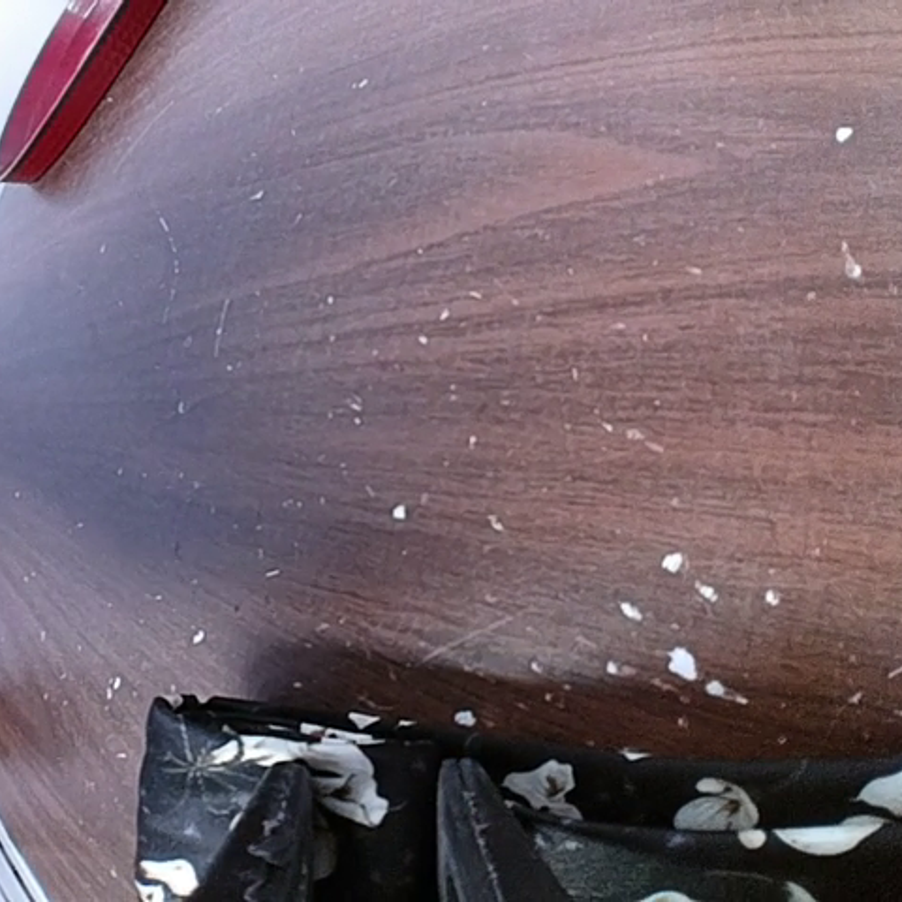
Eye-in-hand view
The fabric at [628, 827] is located 4.0 cm from the end effector's fingertips.
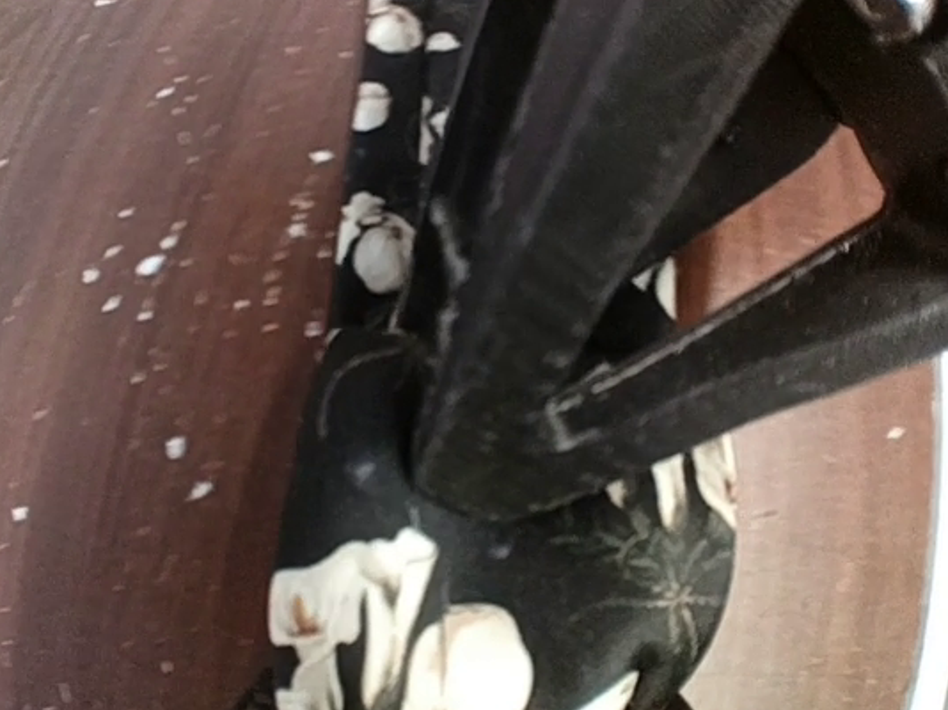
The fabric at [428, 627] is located 4.2 cm from the end effector's fingertips.
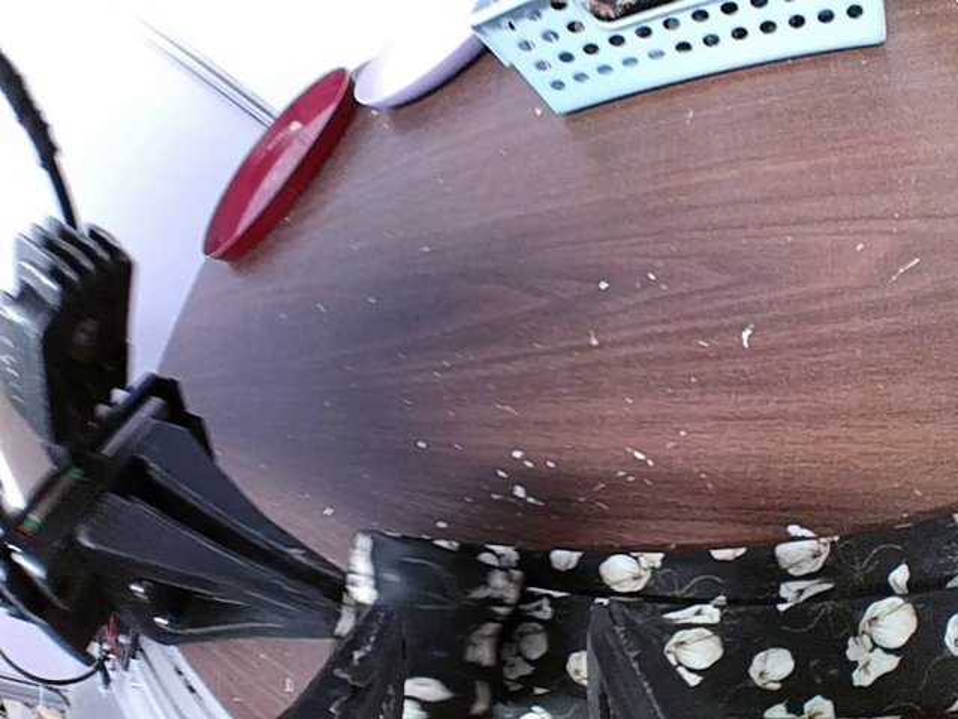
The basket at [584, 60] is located 25.4 cm from the end effector's fingertips.
